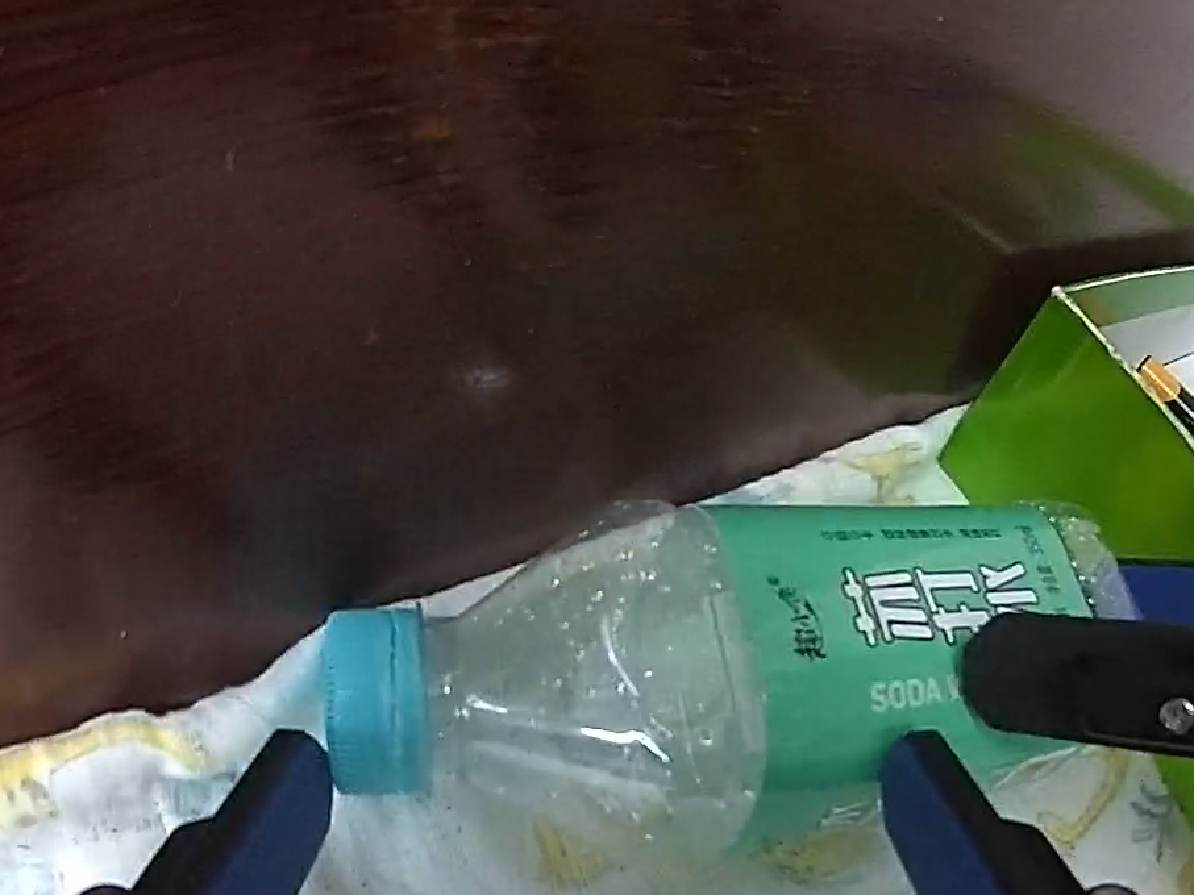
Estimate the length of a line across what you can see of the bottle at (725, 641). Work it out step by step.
Actual span ≈ 5.4 cm
Opposite edges: (725, 853), (726, 506)
Apparent span = √((726 − 725)² + (853 − 506)²) = 347 px
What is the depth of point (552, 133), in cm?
8.0
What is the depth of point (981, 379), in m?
0.211
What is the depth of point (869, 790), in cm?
11.5
